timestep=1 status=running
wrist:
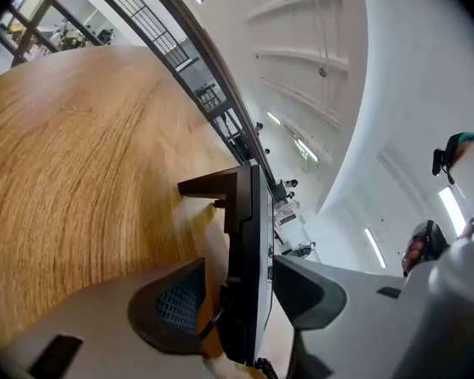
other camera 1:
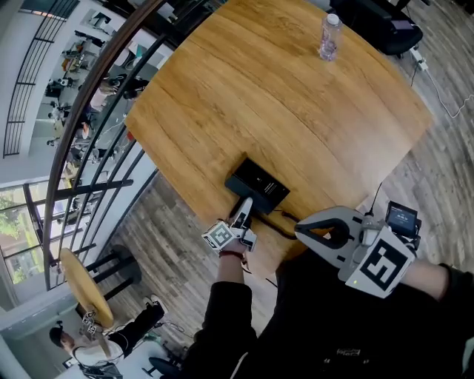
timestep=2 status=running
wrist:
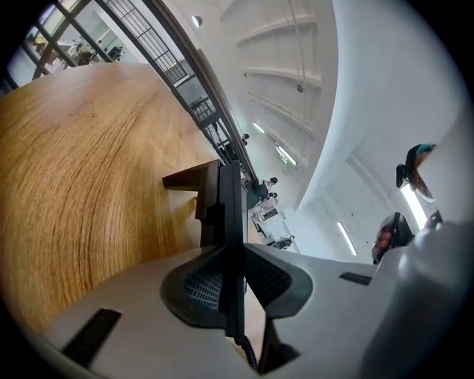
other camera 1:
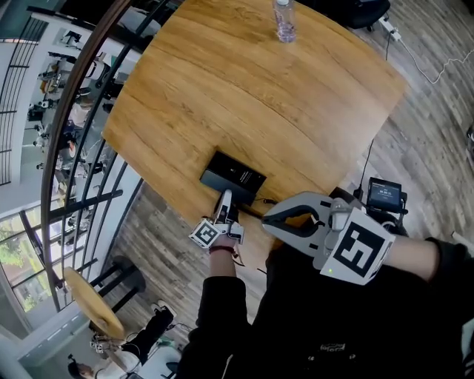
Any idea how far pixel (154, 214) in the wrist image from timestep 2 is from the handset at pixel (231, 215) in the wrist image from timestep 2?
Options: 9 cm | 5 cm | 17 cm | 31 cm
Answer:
9 cm
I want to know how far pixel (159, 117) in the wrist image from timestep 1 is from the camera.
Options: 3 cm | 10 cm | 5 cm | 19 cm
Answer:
19 cm
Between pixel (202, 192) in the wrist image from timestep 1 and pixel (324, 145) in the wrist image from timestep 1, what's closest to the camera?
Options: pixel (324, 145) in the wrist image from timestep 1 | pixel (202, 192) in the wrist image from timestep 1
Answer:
pixel (202, 192) in the wrist image from timestep 1
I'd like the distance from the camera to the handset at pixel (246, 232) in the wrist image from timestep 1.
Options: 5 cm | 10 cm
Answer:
10 cm
